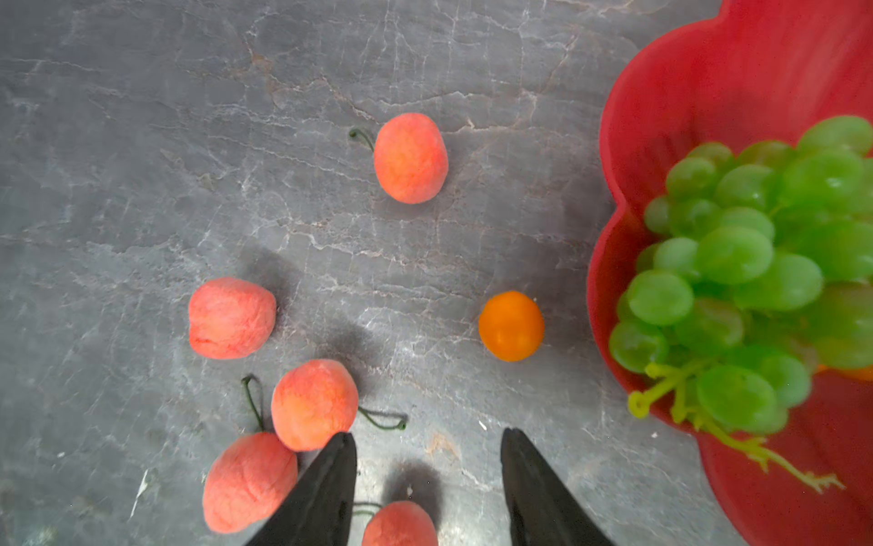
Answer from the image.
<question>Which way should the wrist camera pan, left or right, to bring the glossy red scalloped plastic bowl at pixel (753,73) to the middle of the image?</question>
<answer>right</answer>
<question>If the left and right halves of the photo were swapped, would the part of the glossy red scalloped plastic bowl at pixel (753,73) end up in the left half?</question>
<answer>yes</answer>
